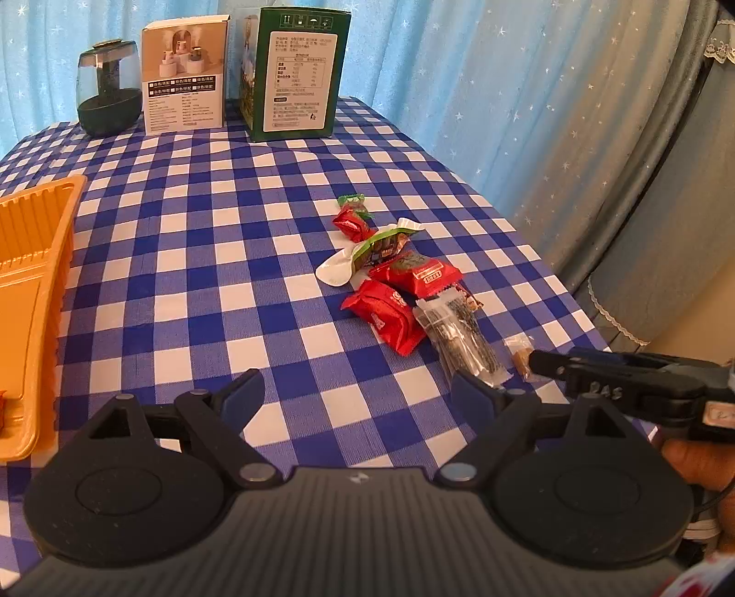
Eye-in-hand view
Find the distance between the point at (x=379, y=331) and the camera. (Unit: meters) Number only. 0.26
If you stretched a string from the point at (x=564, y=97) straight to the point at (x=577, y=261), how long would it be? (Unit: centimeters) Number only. 62
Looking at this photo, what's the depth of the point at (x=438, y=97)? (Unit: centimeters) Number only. 75
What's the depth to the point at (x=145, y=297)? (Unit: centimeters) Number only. 25
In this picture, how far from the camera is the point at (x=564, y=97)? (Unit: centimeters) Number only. 76
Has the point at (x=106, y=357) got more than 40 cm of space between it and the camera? no
